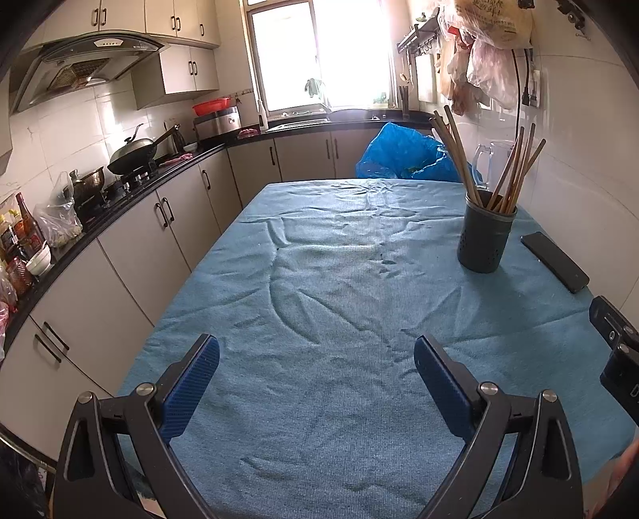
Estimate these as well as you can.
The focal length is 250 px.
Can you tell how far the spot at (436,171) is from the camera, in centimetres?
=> 63.2
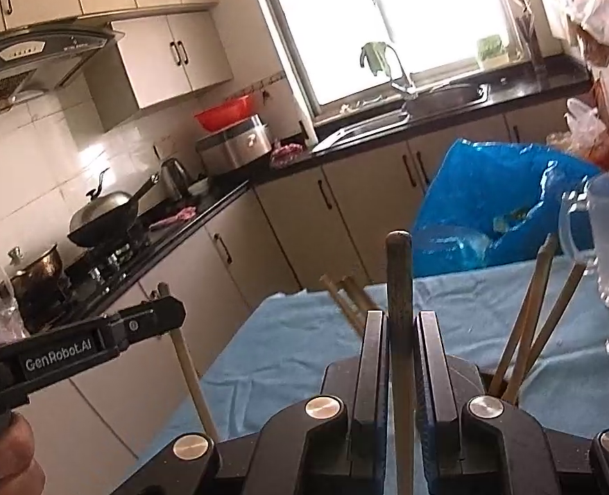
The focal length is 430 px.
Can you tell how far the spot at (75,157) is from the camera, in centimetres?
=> 170.6
